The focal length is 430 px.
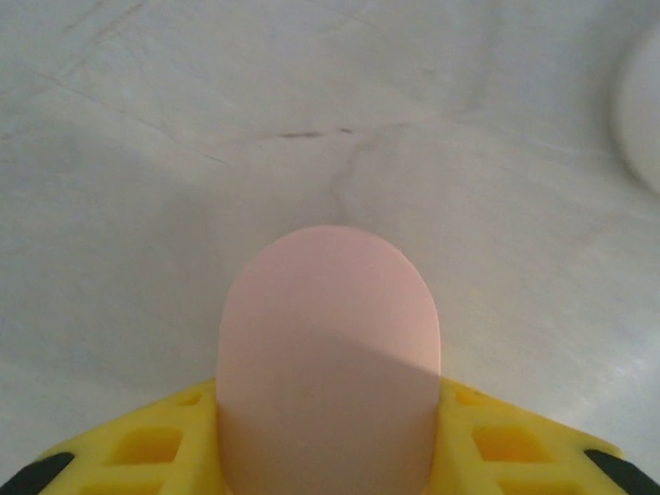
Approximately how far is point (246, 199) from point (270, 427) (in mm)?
55

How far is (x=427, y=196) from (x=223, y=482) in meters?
0.08

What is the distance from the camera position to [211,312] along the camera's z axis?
0.355ft

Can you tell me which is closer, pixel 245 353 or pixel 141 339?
pixel 245 353

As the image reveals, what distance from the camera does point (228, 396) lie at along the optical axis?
7.6 centimetres

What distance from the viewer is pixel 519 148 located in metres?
0.11

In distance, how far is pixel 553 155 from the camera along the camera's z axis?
107 mm

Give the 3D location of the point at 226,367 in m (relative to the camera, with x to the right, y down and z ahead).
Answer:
(-0.019, 0.021, 0.076)

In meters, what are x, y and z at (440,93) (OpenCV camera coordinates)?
(0.028, -0.039, 0.106)

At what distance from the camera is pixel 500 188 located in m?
0.11

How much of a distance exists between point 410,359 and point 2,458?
0.11 m

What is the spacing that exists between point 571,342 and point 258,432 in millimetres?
82

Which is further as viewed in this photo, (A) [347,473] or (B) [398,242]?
(B) [398,242]

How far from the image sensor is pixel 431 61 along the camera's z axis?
0.11 m

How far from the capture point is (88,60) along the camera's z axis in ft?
0.34

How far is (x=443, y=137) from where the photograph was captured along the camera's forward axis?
4.21 inches
